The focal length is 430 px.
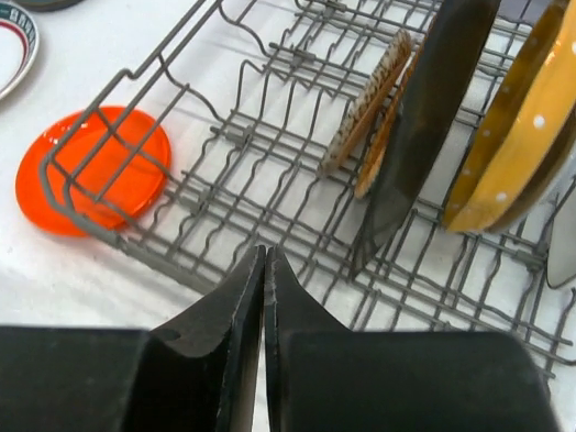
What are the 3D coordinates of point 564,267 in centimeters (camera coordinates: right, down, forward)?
(20.3, 3.8, 31.6)

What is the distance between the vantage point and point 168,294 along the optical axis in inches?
14.98

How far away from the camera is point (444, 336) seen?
0.113 feet

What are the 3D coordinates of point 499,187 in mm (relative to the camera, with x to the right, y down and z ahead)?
(126, -17, 256)

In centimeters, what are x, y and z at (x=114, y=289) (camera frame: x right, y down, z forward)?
(-15.6, 6.6, 38.6)

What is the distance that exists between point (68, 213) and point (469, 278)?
323mm

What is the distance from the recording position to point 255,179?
1.381 feet

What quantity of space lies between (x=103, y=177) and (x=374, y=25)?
13.61 inches

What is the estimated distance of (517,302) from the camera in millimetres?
353

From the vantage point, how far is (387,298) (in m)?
0.357

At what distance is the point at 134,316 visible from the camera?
0.374m

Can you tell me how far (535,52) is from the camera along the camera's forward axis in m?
0.338

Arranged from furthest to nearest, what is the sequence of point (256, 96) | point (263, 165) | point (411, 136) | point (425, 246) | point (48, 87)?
point (48, 87) → point (256, 96) → point (263, 165) → point (425, 246) → point (411, 136)

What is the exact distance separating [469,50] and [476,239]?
0.183m

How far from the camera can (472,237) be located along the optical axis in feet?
1.234

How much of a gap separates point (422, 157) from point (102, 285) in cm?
30.3

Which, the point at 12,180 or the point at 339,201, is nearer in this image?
the point at 339,201

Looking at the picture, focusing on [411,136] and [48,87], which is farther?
[48,87]

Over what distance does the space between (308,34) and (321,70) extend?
2.39 inches

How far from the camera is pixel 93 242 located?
0.408m

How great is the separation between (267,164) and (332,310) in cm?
34.6

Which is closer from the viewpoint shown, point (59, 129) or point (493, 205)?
point (493, 205)

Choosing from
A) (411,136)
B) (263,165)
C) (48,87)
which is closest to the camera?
(411,136)
